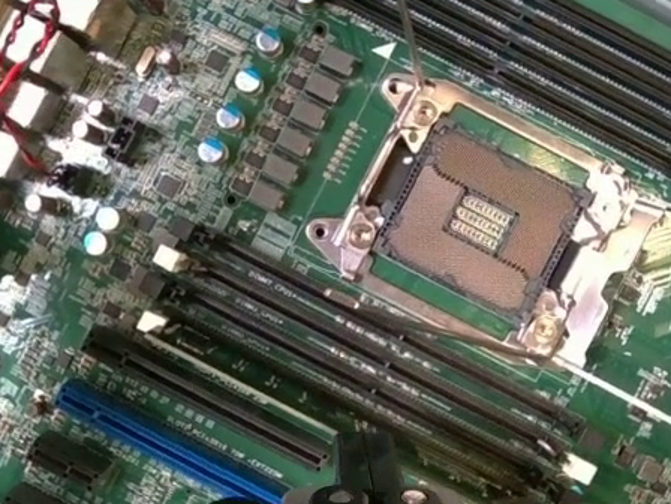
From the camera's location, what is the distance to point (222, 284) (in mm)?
197

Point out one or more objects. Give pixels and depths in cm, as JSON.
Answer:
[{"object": "silver processor socket", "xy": [486, 216], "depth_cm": 20.5}]

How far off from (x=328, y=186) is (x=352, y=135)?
1.9 centimetres

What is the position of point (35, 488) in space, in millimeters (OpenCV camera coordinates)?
(-104, 82, 202)

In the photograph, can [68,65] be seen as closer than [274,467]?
Yes

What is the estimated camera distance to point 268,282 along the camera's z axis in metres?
0.202

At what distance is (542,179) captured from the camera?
0.664 ft

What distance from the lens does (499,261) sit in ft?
0.666

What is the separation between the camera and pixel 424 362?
0.204 metres

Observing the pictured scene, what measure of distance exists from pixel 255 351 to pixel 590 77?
0.149m

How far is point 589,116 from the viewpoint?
19.9cm

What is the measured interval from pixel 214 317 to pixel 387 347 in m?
0.060

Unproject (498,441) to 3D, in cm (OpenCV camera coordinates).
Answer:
(5.6, 6.5, 20.5)

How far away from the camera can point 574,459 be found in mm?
190

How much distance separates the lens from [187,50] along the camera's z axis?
20.0 centimetres

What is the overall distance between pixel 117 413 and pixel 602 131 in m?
0.187
